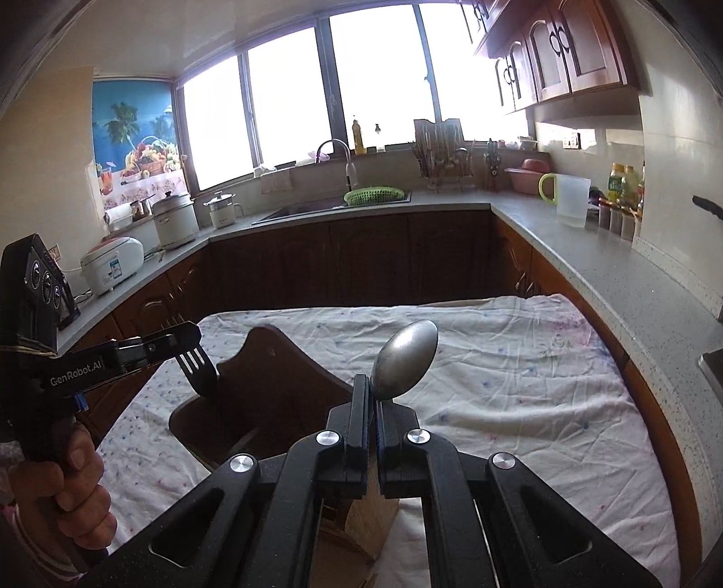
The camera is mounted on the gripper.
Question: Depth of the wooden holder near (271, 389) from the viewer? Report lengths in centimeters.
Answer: 15.3 centimetres, roughly.

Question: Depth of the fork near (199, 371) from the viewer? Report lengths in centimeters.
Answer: 15.0 centimetres, roughly.

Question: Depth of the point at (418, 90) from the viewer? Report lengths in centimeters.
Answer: 130.8 centimetres, roughly.

